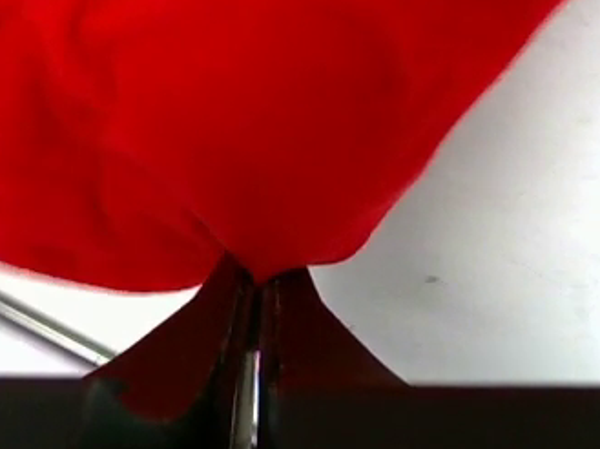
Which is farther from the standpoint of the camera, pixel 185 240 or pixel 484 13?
pixel 185 240

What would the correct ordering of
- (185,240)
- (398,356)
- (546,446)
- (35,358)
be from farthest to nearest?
(35,358), (398,356), (185,240), (546,446)

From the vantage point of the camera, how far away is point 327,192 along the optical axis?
148 mm

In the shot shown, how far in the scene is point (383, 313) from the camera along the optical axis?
20.0 cm

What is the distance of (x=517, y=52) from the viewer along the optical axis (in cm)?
13.8

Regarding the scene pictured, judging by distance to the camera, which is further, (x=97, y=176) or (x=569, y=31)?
(x=97, y=176)

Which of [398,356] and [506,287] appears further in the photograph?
[398,356]

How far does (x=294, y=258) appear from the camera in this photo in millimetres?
134

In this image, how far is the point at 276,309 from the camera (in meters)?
0.103

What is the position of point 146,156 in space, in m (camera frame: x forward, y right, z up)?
(0.152, -0.033, 0.015)

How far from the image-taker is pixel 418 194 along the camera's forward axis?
170 mm

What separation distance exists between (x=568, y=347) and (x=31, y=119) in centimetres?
14.5

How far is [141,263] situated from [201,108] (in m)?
0.040

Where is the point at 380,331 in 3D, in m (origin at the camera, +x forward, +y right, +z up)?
(0.205, 0.023, -0.030)

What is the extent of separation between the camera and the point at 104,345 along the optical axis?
0.248 metres

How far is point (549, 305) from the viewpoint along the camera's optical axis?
0.593 feet

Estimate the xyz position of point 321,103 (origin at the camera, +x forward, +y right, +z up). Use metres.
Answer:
(0.143, 0.004, 0.025)

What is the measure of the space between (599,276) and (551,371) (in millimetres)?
38

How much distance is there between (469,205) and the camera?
0.167m

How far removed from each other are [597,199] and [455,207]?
3.1 centimetres

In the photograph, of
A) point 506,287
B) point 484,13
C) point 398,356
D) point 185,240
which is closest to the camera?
point 484,13

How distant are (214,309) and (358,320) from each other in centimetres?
10.7

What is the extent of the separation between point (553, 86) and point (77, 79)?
0.327 feet
